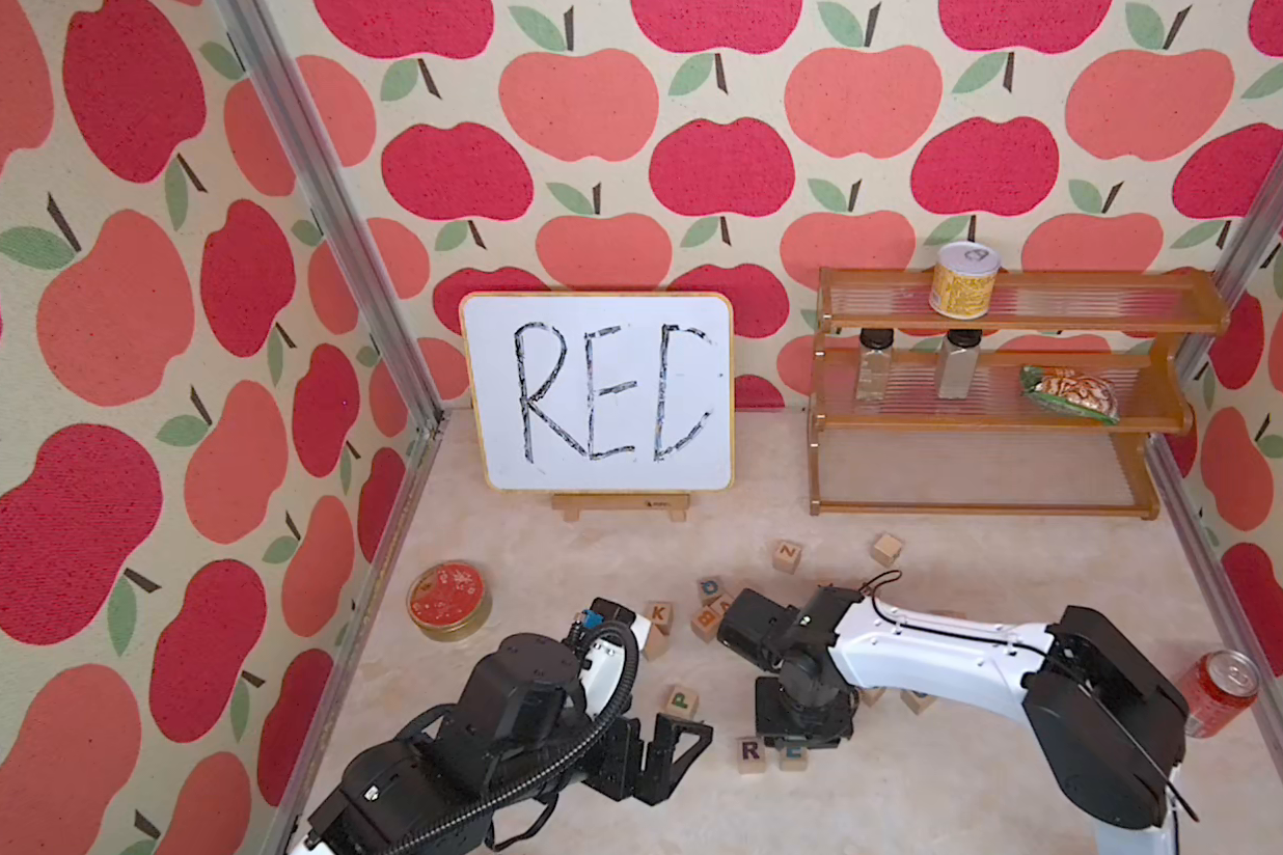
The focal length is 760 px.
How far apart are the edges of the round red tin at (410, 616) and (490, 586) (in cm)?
10.2
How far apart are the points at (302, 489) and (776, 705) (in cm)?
62.5
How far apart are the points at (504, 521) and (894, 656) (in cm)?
68.9
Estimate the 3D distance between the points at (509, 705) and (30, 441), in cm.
43.8
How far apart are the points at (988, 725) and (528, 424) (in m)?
0.699
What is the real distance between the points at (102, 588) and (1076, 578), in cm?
106.4
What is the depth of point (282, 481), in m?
0.894
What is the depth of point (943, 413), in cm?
104.2
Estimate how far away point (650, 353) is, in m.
0.977
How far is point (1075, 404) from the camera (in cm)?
96.7
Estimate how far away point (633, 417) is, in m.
1.017
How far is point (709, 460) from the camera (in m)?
1.036
